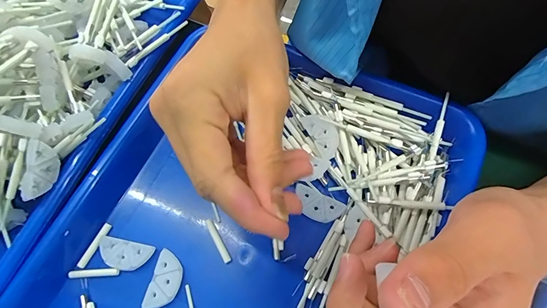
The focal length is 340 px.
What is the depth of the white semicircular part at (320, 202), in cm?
25.1
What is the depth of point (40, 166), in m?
0.227
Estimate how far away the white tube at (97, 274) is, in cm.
24.1
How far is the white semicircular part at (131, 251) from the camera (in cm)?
24.3
